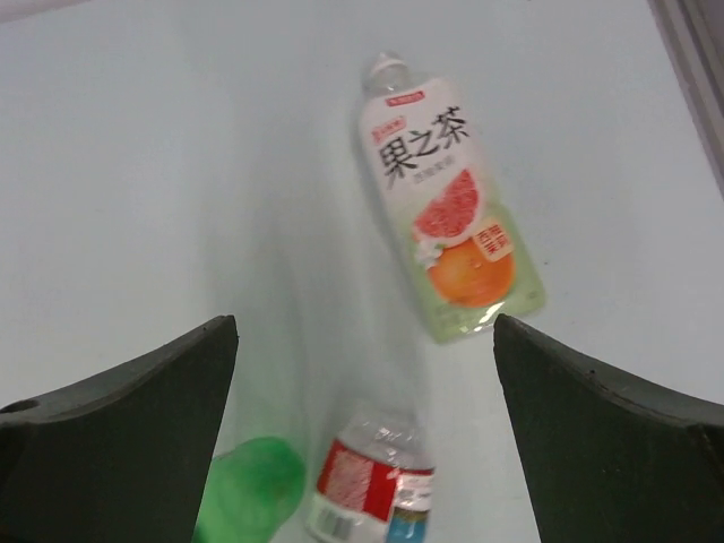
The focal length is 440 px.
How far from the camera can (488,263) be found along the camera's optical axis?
0.882 ft

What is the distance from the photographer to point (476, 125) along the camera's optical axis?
0.37 meters

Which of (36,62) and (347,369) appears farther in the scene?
(36,62)

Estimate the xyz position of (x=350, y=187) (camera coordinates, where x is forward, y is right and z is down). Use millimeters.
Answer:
(376, -14, -74)

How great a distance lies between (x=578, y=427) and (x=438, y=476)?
261 millimetres

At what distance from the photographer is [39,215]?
1.325 ft

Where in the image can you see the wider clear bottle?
(447,204)

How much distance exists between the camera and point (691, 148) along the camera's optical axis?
13.81 inches

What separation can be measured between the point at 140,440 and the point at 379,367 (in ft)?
0.87

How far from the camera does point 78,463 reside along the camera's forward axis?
0.07 metres

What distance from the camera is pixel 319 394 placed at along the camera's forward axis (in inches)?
13.55

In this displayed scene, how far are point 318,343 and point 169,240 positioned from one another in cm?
16.2

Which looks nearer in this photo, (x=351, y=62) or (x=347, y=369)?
(x=347, y=369)

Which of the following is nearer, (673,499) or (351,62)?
(673,499)

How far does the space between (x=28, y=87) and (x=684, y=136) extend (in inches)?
23.73

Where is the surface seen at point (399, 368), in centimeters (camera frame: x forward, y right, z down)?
(34.1, 2.5, 7.2)

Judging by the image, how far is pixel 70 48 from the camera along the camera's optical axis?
438 millimetres

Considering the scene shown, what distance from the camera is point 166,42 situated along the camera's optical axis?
42.6 cm
